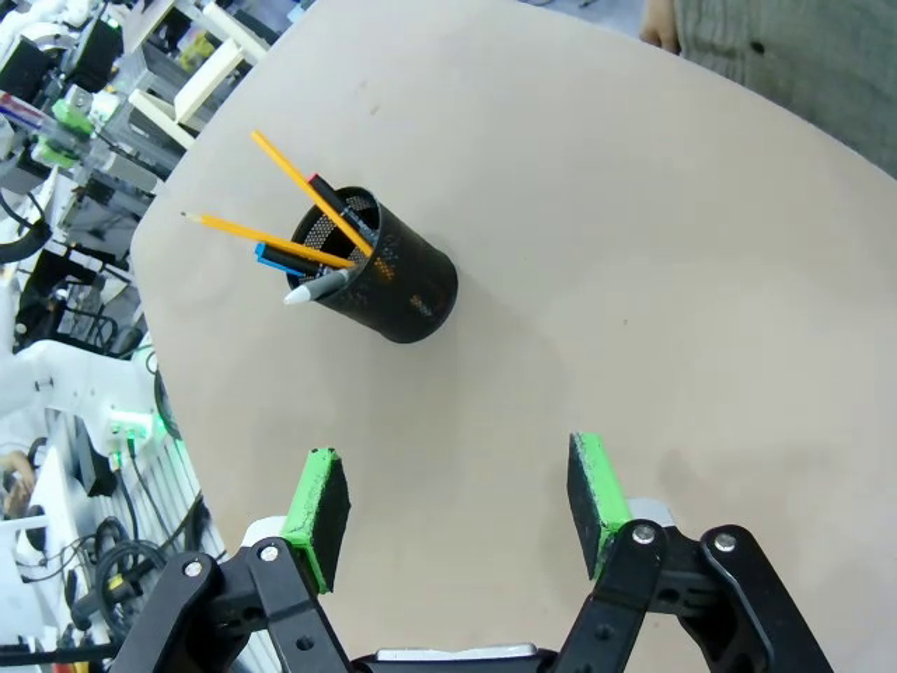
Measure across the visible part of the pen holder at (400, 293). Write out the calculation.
Physical size ≈ 12.5 cm
Edges: (304, 215), (439, 326)
Apparent size = √((439 - 304)² + (326 - 215)²) = 175 px
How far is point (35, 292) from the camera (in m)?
1.77
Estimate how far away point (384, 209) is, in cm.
30.8
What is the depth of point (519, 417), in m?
0.33
